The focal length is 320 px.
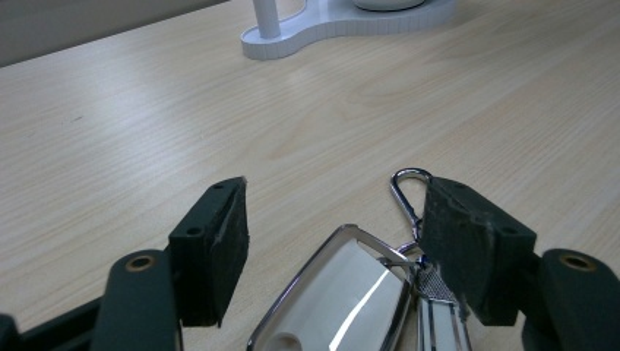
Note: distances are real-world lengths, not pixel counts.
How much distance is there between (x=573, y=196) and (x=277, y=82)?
20.4cm

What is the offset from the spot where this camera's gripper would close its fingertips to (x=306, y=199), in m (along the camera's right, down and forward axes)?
(-0.012, 0.005, 0.048)

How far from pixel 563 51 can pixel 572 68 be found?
0.030m

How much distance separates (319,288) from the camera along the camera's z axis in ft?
0.374

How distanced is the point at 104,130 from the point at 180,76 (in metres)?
0.084

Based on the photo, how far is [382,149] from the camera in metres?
0.185

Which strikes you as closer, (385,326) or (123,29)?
(385,326)

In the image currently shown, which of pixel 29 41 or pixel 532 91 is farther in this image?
pixel 29 41

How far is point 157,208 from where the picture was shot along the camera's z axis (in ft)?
0.544

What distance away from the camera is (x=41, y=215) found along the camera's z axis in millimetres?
169

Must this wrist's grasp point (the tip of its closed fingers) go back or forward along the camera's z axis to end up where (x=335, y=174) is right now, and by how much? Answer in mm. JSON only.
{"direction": "forward", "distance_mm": 59}

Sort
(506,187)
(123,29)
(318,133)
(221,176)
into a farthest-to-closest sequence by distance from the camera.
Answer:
(123,29) > (318,133) > (221,176) > (506,187)

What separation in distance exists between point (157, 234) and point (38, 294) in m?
0.051

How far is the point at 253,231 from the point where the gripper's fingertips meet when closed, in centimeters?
5.4

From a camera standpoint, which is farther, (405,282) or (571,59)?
(571,59)

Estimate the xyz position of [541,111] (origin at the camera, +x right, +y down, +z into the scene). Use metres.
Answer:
(0.144, -0.040, 0.196)

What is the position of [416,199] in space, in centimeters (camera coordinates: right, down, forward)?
(5.2, 1.2, 15.5)

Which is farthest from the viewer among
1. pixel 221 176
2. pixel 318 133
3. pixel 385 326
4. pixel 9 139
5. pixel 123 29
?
pixel 123 29

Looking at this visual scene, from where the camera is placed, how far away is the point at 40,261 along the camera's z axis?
0.147 meters

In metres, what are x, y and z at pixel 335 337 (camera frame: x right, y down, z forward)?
(0.008, 0.052, 0.102)

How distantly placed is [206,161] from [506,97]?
20.0cm

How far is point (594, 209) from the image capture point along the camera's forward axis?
0.140 m

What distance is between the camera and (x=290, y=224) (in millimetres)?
151

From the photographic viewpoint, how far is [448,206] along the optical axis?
8.4 cm

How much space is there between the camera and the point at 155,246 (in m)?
0.148

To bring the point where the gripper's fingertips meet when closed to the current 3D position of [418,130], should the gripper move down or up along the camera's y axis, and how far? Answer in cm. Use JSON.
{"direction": "up", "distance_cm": 3.5}

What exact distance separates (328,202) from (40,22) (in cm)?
133.2
